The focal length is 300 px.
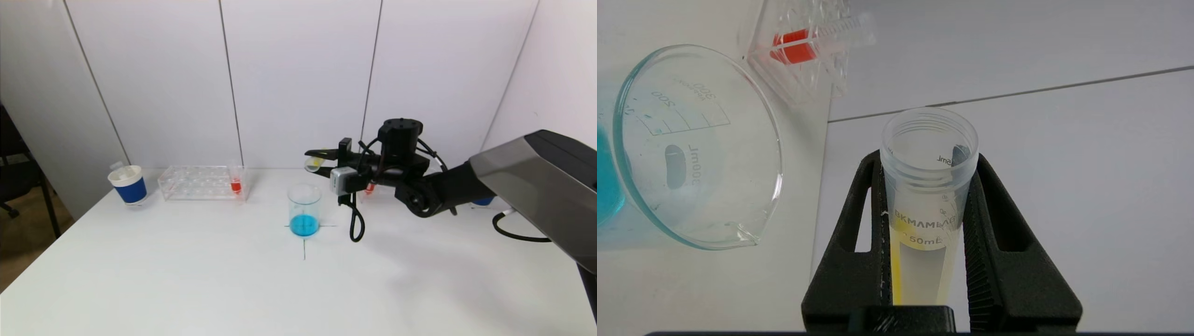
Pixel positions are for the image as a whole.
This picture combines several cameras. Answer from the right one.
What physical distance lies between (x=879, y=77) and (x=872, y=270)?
445 mm

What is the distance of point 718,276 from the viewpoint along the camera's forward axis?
237 millimetres

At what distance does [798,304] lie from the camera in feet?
1.12

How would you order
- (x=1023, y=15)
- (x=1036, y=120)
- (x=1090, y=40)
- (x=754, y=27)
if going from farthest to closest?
(x=1023, y=15) > (x=1090, y=40) > (x=1036, y=120) > (x=754, y=27)

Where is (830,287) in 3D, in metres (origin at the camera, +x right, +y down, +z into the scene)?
(-0.016, 0.028, 0.072)

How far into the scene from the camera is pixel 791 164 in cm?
36.3

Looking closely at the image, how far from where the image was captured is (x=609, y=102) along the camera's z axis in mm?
174

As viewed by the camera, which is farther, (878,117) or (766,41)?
(878,117)

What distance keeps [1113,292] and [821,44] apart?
1.250 feet

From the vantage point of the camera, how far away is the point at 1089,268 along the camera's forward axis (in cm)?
30.8

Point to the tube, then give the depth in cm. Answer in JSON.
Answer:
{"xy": [928, 195], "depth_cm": 10.1}

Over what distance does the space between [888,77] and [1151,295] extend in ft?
1.36

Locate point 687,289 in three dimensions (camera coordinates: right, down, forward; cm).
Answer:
(-14.7, 8.2, 20.9)

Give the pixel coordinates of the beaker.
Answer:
(695,144)

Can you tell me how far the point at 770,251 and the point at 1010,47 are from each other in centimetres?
42.0

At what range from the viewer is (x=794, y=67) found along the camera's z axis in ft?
1.05

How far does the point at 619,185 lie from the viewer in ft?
0.56

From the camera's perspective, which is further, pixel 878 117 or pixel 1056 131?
pixel 878 117

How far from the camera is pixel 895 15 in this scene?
21.01 inches
